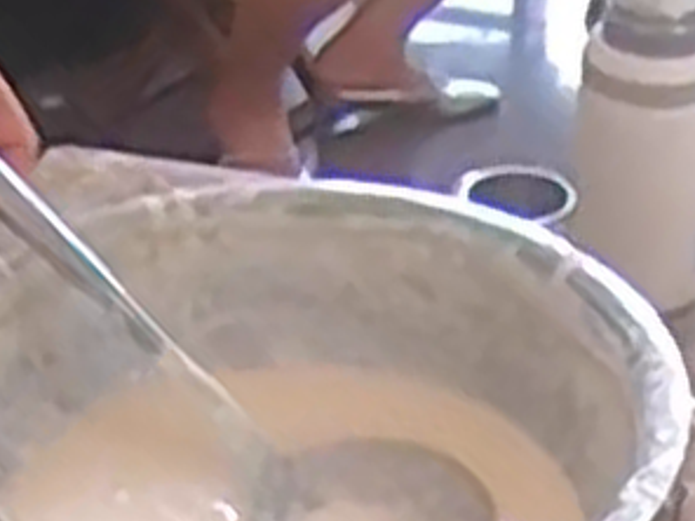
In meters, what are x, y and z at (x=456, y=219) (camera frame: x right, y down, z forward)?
(0.056, -0.021, 0.905)

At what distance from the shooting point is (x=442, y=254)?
0.887 meters

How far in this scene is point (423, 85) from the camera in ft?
7.994

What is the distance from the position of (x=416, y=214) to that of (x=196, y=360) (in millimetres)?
133

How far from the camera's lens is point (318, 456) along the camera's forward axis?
2.789ft

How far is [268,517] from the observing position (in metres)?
0.837

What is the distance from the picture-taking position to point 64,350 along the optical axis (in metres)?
0.848

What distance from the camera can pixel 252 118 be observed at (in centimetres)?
227.6

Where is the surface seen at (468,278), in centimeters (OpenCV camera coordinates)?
(6.0, 0.9, 87.8)

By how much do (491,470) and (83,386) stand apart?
0.652ft

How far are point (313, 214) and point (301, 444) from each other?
0.420 feet

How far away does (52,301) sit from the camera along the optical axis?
0.859m

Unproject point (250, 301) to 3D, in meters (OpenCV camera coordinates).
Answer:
(-0.048, 0.021, 0.897)

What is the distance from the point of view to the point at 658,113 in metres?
0.978

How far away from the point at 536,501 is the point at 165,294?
21.3 centimetres

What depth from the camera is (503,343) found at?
0.864 meters
